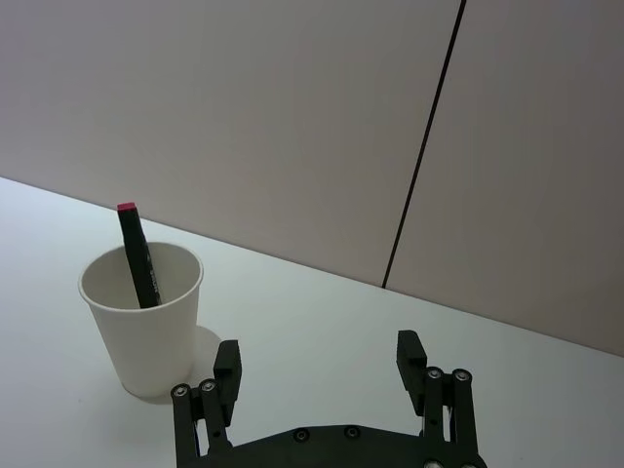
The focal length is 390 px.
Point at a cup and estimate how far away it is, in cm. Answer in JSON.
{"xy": [148, 341], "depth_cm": 28.0}
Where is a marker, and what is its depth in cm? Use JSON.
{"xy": [137, 253], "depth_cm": 31.3}
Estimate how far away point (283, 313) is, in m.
0.44
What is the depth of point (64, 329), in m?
0.38
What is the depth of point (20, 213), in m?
0.54
